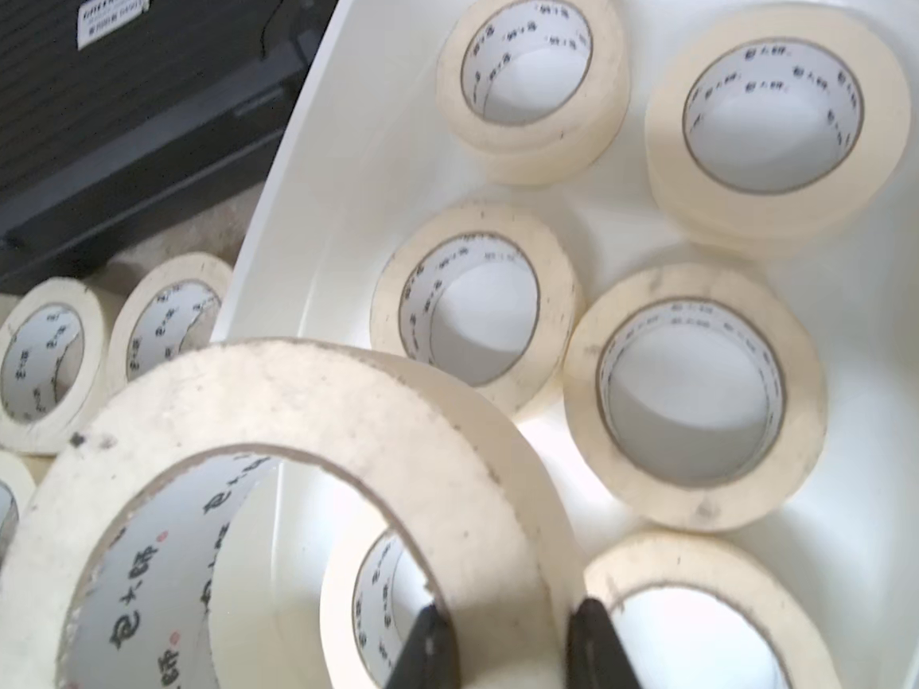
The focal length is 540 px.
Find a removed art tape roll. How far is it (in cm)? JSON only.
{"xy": [42, 383], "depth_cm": 40.9}
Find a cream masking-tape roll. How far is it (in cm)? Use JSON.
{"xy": [535, 52], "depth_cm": 35.4}
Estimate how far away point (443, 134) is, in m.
0.350
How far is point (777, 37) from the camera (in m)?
0.269
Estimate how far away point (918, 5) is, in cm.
26.9
